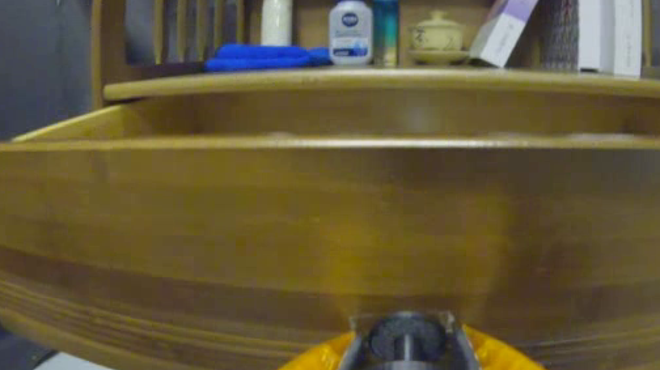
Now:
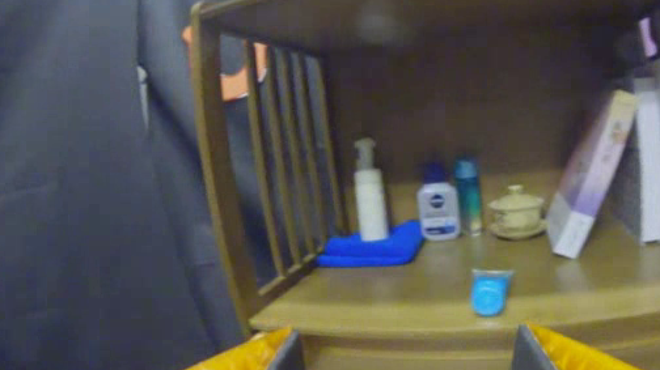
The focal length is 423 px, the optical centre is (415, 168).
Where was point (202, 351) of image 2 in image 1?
hidden
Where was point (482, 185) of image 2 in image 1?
[402, 12]
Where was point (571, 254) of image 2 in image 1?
[497, 61]
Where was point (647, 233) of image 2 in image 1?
[583, 60]
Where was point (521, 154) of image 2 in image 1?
out of view
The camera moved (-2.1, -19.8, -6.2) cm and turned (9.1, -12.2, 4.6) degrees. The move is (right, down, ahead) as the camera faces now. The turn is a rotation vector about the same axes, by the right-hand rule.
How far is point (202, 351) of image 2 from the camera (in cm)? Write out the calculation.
Match in image 1: hidden, so can't triangulate
Depth ≈ 113.1 cm
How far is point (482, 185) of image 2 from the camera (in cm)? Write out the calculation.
Match in image 1: (402, 12)
Lens distortion: too large to triangulate
Depth ≈ 68.0 cm
